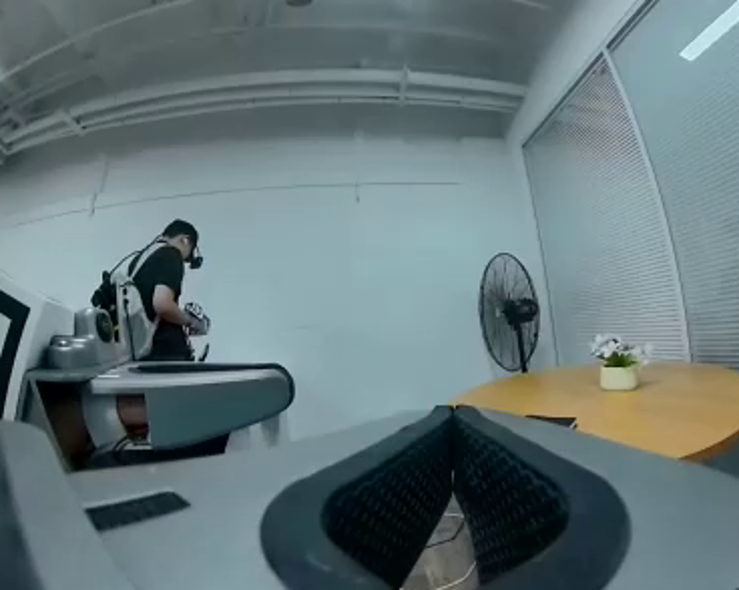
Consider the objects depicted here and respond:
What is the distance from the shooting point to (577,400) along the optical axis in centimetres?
78.9

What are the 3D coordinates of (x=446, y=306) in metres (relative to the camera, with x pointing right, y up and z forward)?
(0.573, -0.090, 2.236)

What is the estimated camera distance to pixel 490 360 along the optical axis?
2174mm

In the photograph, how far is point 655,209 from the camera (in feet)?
3.07

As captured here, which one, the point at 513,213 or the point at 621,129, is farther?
the point at 513,213

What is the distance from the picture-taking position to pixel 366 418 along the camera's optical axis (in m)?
2.23

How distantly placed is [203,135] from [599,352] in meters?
3.30

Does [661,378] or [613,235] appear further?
[613,235]

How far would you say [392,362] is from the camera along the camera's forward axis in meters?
2.24

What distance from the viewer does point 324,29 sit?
2.15m

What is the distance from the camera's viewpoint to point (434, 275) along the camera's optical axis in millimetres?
2265

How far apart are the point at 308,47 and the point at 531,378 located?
10.283 feet

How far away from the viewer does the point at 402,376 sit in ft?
7.32

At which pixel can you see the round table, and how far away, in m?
(647,396), 0.635 m

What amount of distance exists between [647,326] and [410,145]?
7.278 feet

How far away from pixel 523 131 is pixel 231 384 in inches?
104.08

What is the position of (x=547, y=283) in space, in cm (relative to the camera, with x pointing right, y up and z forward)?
(129.1, 5.8, 196.9)

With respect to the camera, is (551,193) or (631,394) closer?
(631,394)
